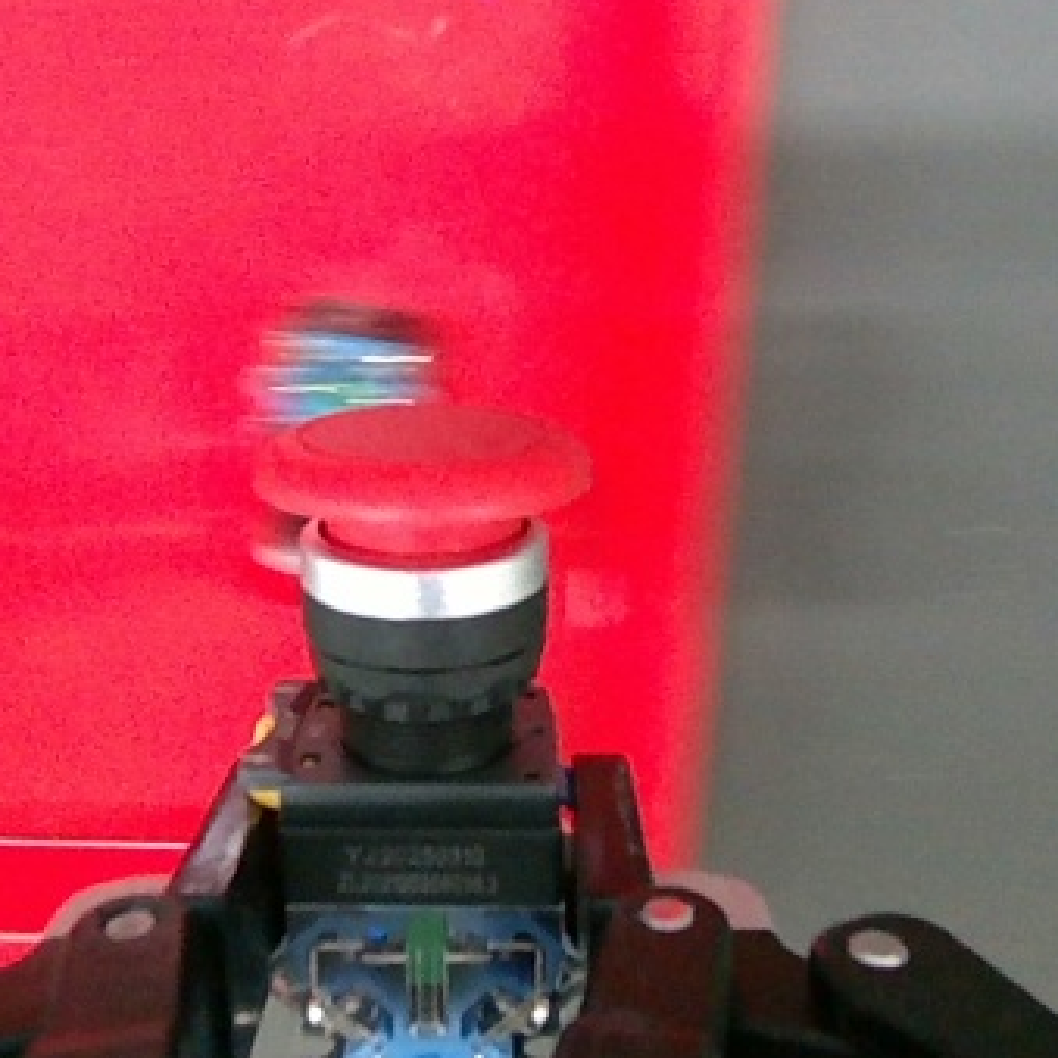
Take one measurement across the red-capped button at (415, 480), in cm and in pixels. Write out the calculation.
Physical span ≈ 4.2 cm
Edges: (254, 480), (588, 480)
Apparent span = 588 - 254 = 334 px
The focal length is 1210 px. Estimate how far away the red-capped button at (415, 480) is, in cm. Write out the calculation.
Depth = focal length × physical span / apparent span = 1210 × 4.2 / 334 = 15.2 cm
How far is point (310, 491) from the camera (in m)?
0.146
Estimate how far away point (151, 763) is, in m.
0.369
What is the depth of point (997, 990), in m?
0.104
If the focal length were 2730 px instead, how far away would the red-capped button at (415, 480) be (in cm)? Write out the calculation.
Depth = focal length × physical span / apparent span = 2730 × 4.2 / 334 = 34.3 cm
